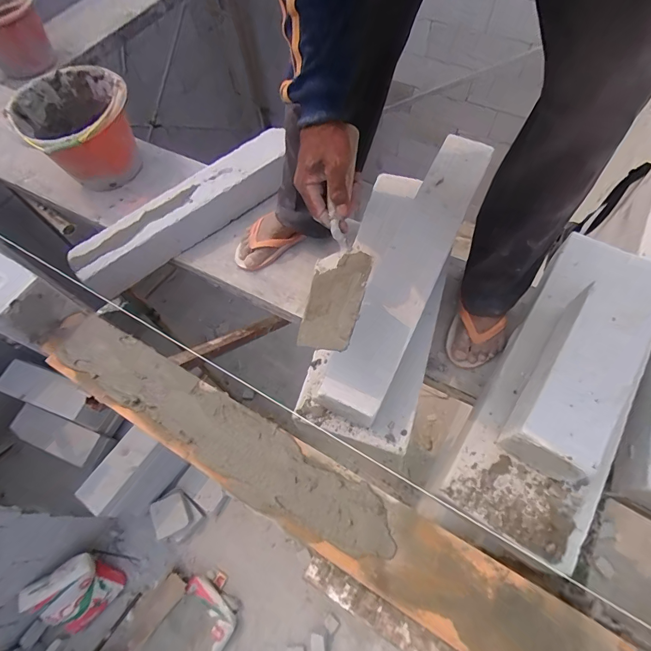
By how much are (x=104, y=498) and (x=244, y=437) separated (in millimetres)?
2278

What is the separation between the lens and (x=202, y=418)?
21.70 inches

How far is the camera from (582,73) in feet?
1.336

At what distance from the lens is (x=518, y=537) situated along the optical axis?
0.536m

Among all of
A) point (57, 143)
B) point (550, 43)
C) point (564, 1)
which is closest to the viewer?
point (564, 1)

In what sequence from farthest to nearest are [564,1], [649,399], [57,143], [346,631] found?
[346,631] → [57,143] → [649,399] → [564,1]

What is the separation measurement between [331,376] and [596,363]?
389 millimetres

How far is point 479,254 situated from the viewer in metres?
0.740

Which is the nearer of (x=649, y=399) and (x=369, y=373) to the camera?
(x=369, y=373)

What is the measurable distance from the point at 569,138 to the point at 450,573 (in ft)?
1.775

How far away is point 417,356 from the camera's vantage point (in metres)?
0.667

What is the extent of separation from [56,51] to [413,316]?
6.018 feet

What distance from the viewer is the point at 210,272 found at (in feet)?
2.933

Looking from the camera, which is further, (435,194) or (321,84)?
(435,194)

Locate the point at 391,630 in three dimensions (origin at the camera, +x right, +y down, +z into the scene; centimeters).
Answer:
(7.8, 36.0, 43.8)

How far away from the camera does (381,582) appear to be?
1.482 feet

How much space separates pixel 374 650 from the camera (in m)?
2.242

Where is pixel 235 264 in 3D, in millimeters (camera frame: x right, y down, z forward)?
(-222, -149, 912)

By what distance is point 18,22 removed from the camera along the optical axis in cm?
129.0

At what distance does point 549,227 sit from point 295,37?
428 mm

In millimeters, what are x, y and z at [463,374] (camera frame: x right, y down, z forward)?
(280, 99, 751)

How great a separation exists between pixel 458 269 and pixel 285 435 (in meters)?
0.582
